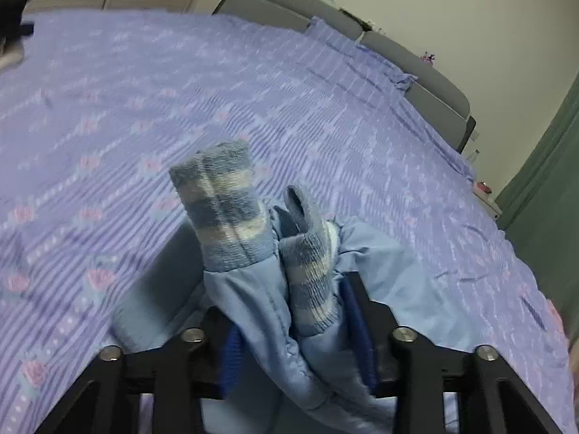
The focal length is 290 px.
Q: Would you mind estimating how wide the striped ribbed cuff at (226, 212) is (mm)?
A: Around 21 mm.
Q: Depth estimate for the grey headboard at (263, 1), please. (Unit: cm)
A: Around 144.0 cm.
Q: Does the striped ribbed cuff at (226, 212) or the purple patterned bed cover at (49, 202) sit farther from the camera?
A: The purple patterned bed cover.
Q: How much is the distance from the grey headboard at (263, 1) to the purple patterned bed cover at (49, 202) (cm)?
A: Around 175.6 cm.
